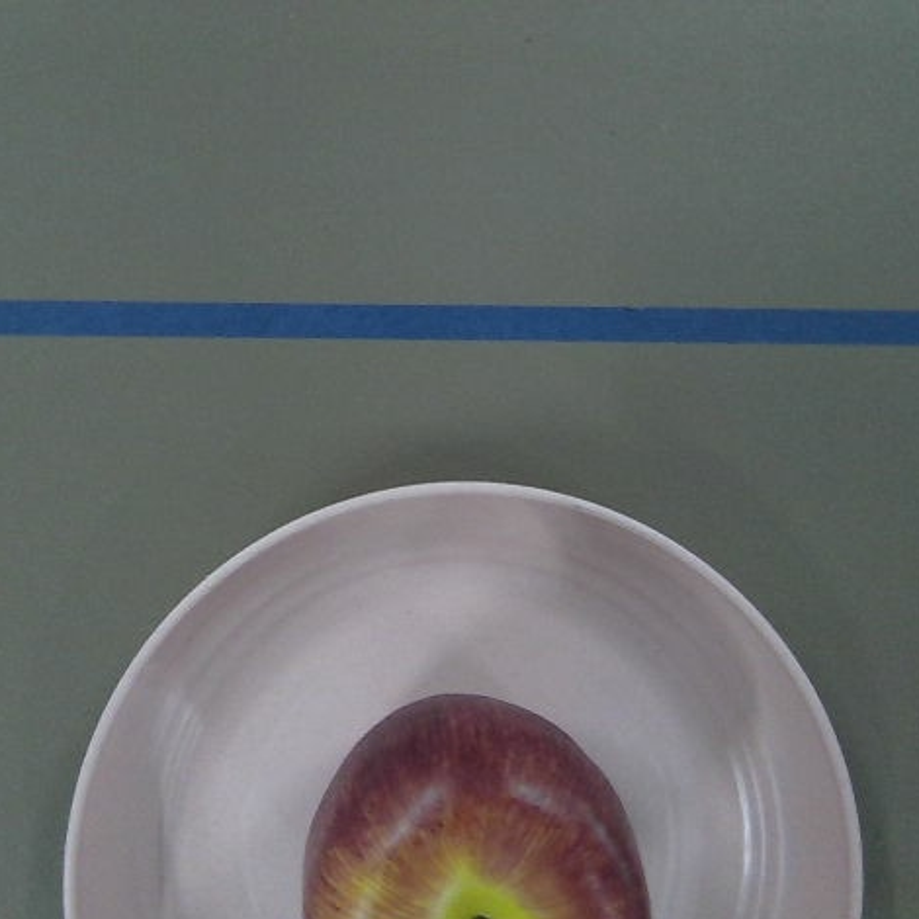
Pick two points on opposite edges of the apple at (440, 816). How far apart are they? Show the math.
Real size: about 6.7 cm
Edges: (315, 816), (624, 816)
Size in pixels = 624 - 315 = 309 px
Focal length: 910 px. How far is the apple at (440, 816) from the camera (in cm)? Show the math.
Distance from the camera = focal length * real size / size in pixels = 910 * 6.7 / 309 = 19.7 cm
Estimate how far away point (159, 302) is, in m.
0.259
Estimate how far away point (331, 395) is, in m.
0.258
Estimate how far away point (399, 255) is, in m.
0.259
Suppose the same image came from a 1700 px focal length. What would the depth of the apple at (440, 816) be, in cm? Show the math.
Distance from the camera = focal length * real size / size in pixels = 1700 * 6.7 / 309 = 36.9 cm
